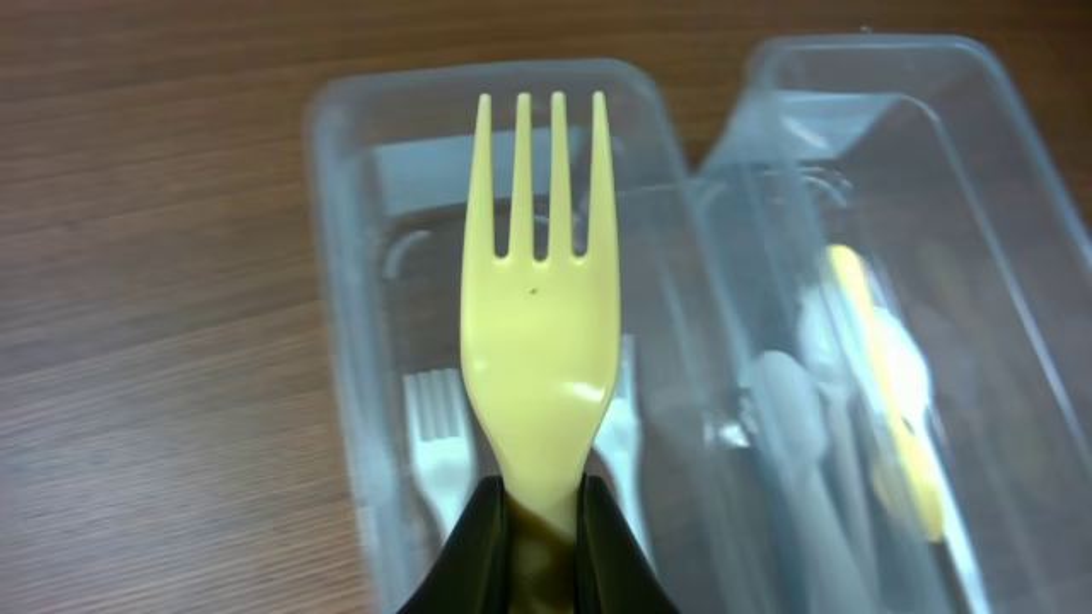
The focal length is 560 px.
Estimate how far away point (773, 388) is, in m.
0.295
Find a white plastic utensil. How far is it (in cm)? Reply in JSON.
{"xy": [620, 428], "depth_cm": 27.4}
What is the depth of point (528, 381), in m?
0.098
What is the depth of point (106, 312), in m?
0.250
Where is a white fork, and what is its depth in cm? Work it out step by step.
Location: (437, 420)
Opposite edges: (412, 458), (474, 452)
Size in the image = sqrt((474 - 412)^2 + (458 - 452)^2) = 62 px
True size ≈ 2.9 cm
Distance from the camera = focal length * true size / size in the image = 560 * 2.9 / 62 = 26.2 cm
